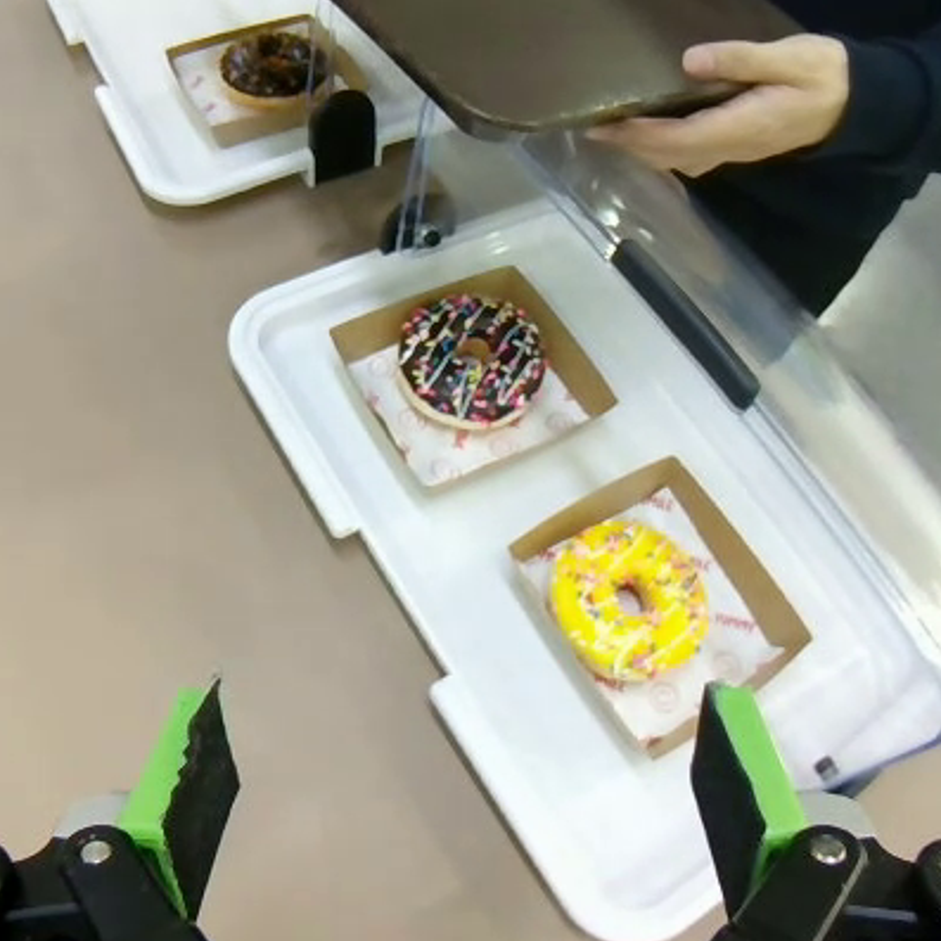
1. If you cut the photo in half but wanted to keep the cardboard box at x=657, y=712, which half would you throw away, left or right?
left
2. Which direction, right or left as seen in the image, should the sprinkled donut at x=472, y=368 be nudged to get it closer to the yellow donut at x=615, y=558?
right
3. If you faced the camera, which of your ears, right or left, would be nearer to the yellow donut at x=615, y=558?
left
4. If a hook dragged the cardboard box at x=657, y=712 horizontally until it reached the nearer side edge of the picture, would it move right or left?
right
